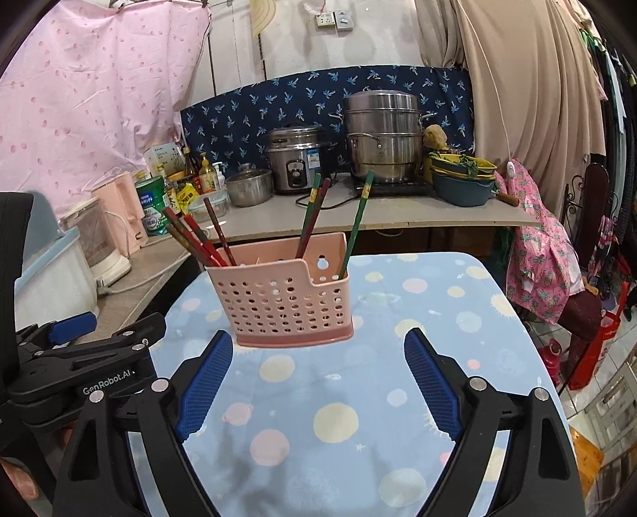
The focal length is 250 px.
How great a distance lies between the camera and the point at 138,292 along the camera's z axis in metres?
0.42

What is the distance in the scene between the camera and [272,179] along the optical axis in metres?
0.94

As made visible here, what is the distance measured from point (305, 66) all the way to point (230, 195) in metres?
0.76

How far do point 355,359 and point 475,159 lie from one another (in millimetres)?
839

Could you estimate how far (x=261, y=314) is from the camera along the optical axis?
331 mm

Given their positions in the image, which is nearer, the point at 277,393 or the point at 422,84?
the point at 277,393

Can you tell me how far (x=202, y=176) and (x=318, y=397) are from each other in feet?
3.38

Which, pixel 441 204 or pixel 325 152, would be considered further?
pixel 325 152

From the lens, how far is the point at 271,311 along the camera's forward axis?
1.068 feet

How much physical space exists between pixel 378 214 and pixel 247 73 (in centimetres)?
102.2

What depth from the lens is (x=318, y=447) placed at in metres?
0.22

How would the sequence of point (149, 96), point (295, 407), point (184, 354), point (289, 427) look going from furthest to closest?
point (149, 96) > point (184, 354) > point (295, 407) > point (289, 427)

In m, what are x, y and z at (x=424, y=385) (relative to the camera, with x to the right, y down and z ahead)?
(0.040, 0.047, 0.079)

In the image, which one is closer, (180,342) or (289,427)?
(289,427)

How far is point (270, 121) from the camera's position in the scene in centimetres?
103.1

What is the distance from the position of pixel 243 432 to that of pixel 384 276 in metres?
0.37

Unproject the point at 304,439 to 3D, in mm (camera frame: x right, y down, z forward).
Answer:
(-16, 202, 227)

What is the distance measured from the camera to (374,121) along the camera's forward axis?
0.69 metres

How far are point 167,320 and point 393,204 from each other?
0.69m

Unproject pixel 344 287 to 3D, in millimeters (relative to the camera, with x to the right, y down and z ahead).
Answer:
(33, 37, 315)

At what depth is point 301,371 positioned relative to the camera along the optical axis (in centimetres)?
31.3

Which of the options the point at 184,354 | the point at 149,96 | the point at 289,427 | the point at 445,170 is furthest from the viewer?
the point at 149,96

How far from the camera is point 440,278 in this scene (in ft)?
1.47
